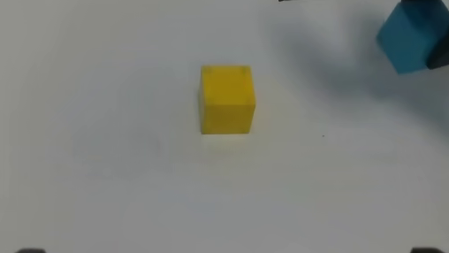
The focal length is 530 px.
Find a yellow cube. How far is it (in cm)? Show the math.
Location: (227, 100)
Endpoints: (227, 65), (227, 134)
Span in the image = 134 - 65 = 69 px
Actual span ≈ 5.5 cm
Distance from the camera = focal length * actual span / span in the image = 530 * 5.5 / 69 = 42.2 cm
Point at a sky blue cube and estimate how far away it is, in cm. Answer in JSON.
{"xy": [418, 23], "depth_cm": 40.2}
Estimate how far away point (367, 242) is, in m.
0.393
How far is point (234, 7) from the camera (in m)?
0.537
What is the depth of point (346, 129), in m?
0.455
